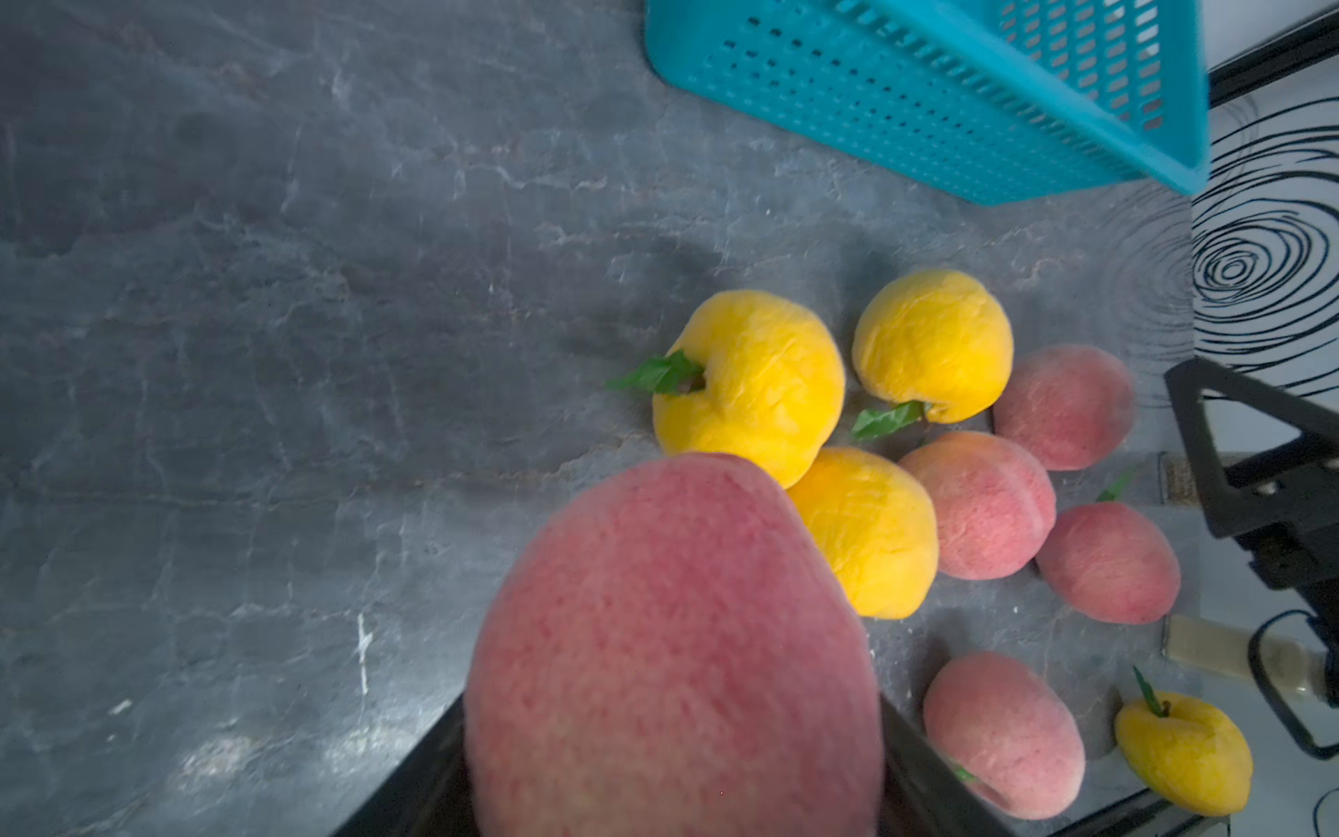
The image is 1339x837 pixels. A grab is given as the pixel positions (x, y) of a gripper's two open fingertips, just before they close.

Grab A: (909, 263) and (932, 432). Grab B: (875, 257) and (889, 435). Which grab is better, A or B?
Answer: A

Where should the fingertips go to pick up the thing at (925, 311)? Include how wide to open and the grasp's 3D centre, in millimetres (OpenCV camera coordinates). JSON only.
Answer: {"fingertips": [[917, 262], [935, 434]], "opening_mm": 86, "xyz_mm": [140, -37, 250]}

